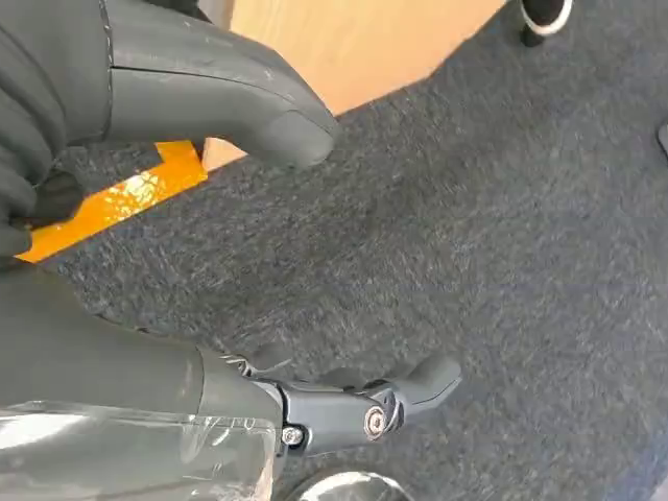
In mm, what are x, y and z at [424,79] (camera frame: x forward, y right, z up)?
(1042, 209, 395)

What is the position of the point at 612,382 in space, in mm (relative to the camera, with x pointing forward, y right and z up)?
(1067, 672, -319)

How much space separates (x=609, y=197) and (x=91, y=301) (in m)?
1.22

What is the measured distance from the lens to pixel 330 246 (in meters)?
0.92

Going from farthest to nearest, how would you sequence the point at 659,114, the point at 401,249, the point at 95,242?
the point at 659,114 → the point at 401,249 → the point at 95,242

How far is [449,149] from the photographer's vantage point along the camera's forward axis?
1034mm

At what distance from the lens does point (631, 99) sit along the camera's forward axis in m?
1.25

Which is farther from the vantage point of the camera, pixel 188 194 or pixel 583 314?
pixel 583 314

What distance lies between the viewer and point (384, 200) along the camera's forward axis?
96.9 centimetres

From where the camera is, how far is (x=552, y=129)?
3.729ft

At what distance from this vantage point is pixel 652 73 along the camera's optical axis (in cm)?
129.7

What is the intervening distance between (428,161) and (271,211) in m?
0.38

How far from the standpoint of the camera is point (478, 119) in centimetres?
107.0

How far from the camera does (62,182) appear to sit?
0.76m

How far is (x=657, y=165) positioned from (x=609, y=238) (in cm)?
30.5

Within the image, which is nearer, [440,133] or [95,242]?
[95,242]

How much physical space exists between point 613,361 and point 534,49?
2.671ft

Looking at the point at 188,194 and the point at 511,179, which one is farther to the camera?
the point at 511,179

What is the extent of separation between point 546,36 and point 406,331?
85.4 centimetres

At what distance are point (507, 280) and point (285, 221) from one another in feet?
1.73

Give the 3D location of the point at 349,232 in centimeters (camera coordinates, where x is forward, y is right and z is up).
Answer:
(93.5, 3.2, 3.8)

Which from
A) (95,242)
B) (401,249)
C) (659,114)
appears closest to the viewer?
(95,242)

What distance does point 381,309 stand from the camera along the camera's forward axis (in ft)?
3.05
